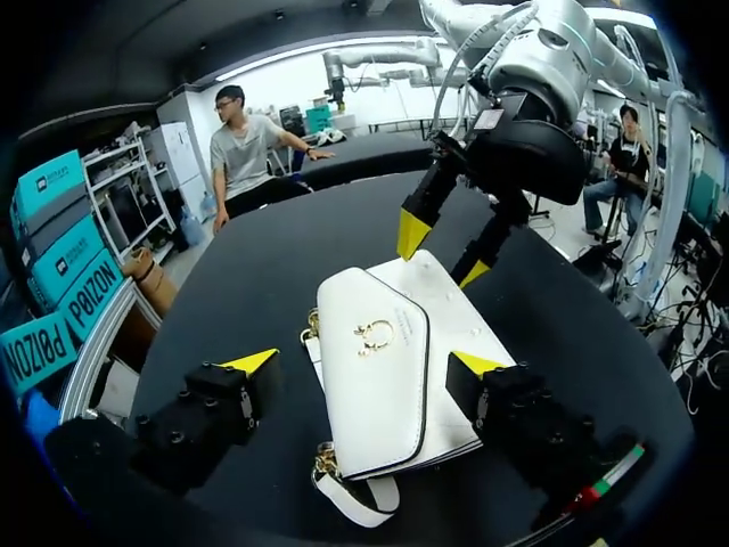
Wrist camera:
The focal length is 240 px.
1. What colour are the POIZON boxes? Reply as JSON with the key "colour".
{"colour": "turquoise"}
2. Where along the depth axis is the bag @ [376, 376], counting from the camera? (in centimeters) Round it. Reply in plain English.
Along the camera's viewing axis, the bag @ [376, 376] is 15 centimetres out.
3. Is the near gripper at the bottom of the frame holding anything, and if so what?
Nothing, its jaws are open
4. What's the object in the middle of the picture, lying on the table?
It's a white handbag with gold-coloured hardware.
